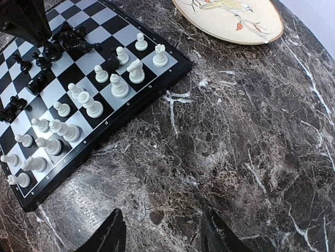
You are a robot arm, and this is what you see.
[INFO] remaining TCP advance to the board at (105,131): 103 mm
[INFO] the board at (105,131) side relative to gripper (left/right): left
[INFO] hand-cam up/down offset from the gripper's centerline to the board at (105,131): 2 mm up
